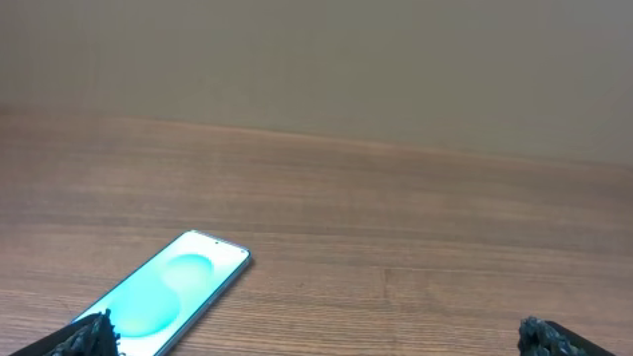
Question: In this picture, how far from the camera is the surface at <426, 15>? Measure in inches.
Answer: Its depth is about 21.9 in.

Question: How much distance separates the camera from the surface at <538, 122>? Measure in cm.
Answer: That's 61.9 cm.

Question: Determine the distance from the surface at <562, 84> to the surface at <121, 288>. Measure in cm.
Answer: Estimated: 59.6 cm.

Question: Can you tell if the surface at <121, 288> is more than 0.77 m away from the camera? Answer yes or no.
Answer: no

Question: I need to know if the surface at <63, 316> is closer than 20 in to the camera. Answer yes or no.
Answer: yes

